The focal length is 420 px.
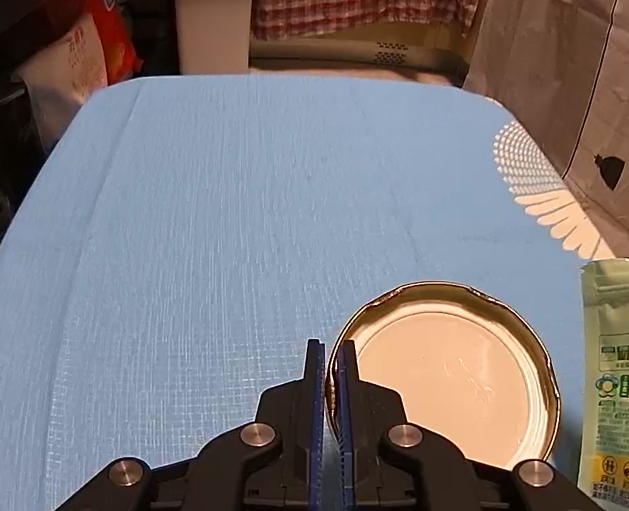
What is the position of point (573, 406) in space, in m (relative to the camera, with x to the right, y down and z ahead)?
(0.149, 0.089, 0.200)

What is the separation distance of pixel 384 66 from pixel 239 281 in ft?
3.87

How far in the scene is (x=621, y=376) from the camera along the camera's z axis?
0.466 ft

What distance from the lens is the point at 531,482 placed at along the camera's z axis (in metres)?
0.06

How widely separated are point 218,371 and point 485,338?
0.13 m

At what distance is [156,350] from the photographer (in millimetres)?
206

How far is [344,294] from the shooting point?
0.801 ft

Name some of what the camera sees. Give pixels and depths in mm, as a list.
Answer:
- gold jar lid (459, 383): 130 mm
- white lidded bin (214, 12): 787 mm
- blue tablecloth (229, 225): 271 mm

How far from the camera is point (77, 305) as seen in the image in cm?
21.6

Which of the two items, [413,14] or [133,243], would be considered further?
[413,14]

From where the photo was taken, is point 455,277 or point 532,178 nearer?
point 455,277

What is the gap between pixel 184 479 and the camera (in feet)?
0.24

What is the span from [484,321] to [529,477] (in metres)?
0.09

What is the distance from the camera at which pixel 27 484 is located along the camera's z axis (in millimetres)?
145

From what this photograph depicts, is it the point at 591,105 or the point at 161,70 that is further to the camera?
the point at 161,70

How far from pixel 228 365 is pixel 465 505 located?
16.6 centimetres

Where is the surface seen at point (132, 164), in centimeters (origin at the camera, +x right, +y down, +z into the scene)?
(-14.3, -7.0, 30.4)

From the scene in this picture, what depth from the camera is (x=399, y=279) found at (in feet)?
0.84
